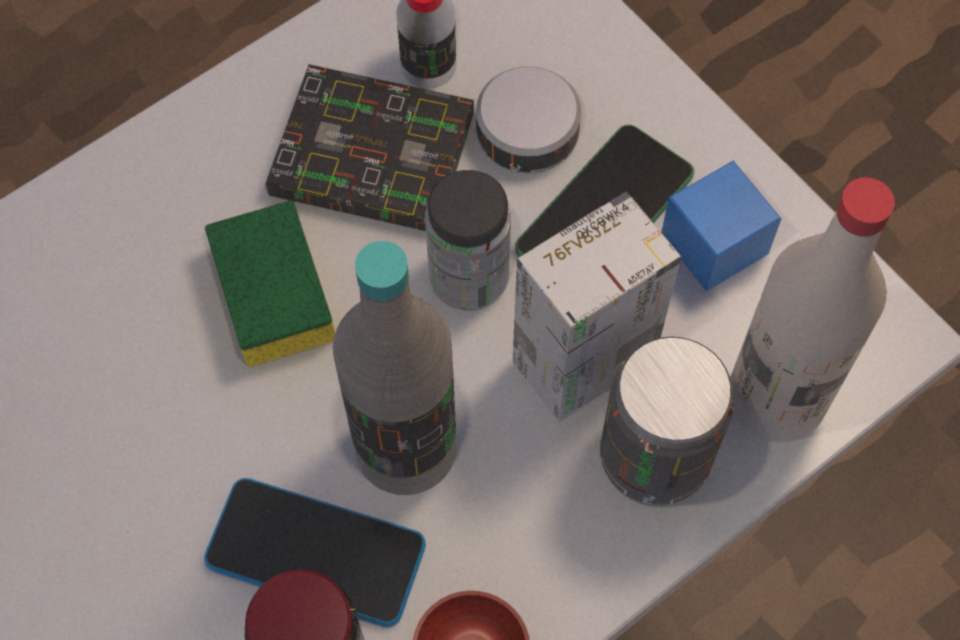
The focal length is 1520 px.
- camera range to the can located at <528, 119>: 47.9 in
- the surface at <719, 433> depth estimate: 40.3 in
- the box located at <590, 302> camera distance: 39.2 in
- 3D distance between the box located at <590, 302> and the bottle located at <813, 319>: 5.6 in
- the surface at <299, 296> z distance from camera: 45.2 in
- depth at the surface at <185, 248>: 47.6 in
